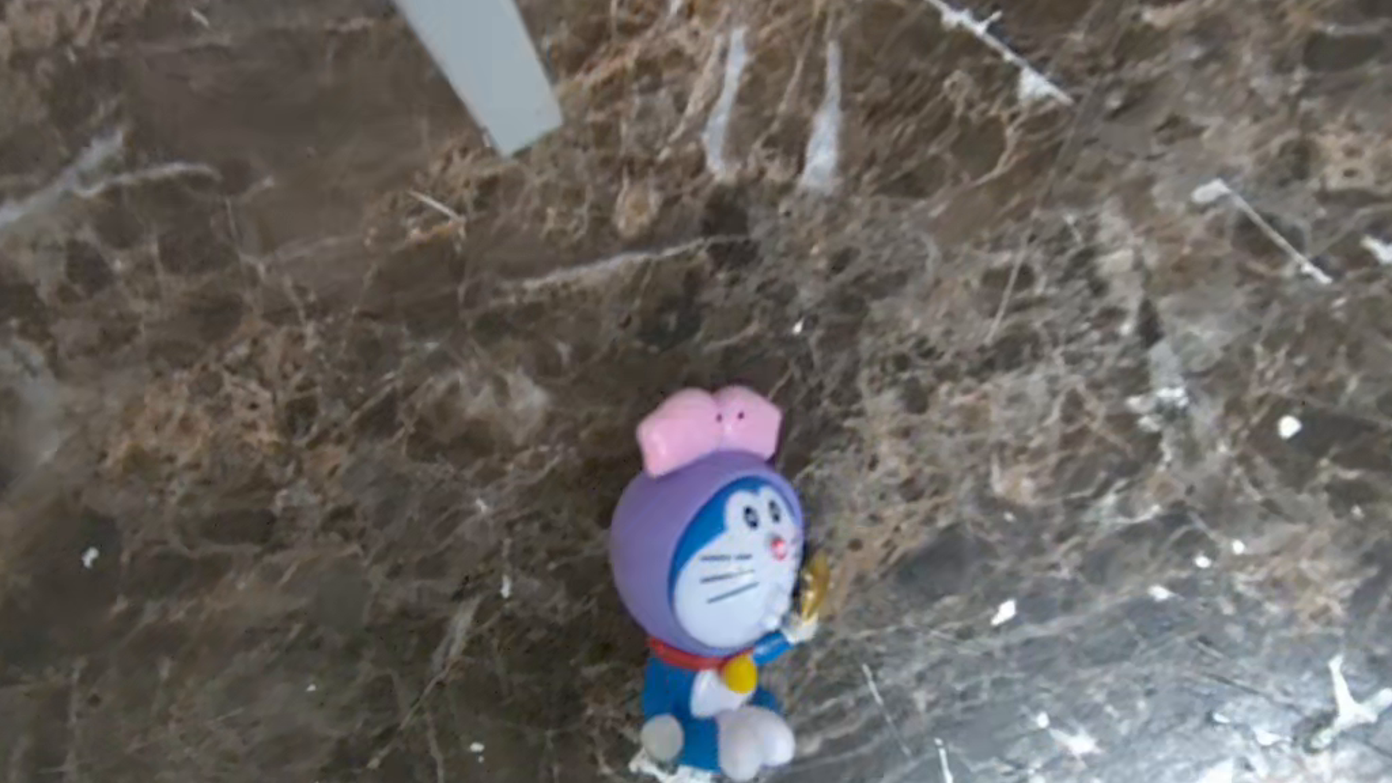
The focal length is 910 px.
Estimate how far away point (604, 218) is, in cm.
15.3
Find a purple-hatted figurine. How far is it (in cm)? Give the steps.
Pixel: (707, 522)
Edge pixels: (687, 389), (753, 776)
Size in pixels = √((753 - 687)² + (776 - 389)²) = 393 px
Physical size ≈ 5.2 cm
Depth = focal length × physical size / size in pixels = 910 × 5.2 / 393 = 12.0 cm
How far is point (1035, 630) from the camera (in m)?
0.146
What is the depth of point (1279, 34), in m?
0.144
